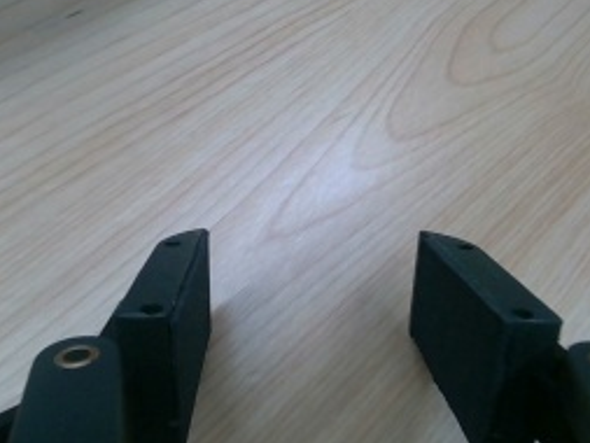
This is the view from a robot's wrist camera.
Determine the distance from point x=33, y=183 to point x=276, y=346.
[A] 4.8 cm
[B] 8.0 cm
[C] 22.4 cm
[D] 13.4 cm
[B] 8.0 cm
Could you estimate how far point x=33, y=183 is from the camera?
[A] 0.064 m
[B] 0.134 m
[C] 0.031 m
[B] 0.134 m
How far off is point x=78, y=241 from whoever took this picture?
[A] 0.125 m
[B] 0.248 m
[A] 0.125 m
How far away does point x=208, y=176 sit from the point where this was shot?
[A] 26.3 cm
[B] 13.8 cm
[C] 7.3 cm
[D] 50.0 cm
[B] 13.8 cm
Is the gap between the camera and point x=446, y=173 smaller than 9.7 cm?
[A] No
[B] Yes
[A] No
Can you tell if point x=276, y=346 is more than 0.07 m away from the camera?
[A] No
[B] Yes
[B] Yes
